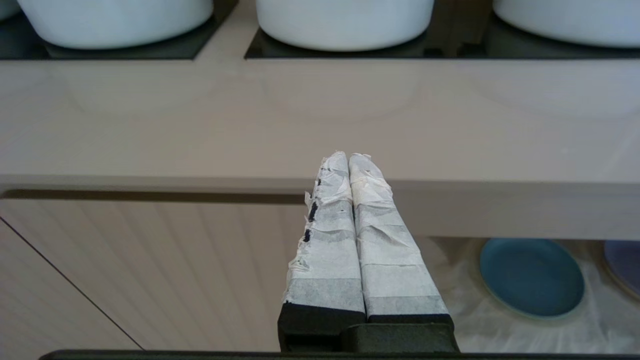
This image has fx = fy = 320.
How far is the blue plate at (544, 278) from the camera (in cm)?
59.8
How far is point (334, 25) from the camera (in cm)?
45.6
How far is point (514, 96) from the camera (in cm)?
39.8
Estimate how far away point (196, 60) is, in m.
0.471
